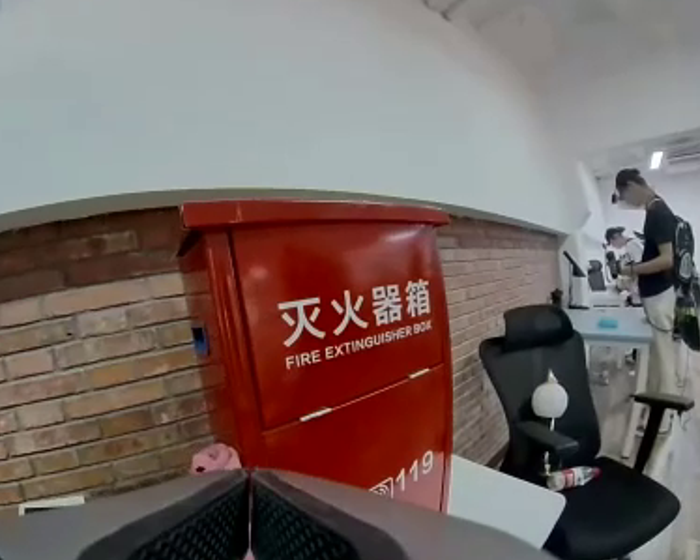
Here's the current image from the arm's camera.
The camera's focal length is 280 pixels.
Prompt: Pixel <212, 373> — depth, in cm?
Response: 25.7 centimetres.

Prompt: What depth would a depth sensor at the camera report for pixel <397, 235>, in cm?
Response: 36.0 centimetres.

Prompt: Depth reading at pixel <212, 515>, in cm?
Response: 6.2 centimetres.

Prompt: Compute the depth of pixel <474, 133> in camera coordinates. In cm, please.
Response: 133.4 centimetres.

